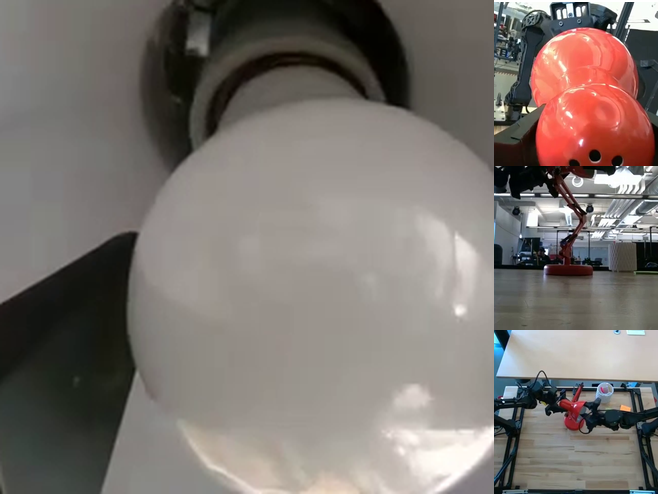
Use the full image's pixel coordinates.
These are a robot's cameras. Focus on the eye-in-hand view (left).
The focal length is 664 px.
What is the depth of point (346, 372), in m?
0.08
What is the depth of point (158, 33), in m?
0.13
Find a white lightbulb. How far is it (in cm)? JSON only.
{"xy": [325, 294], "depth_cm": 7.6}
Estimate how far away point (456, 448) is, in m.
0.08
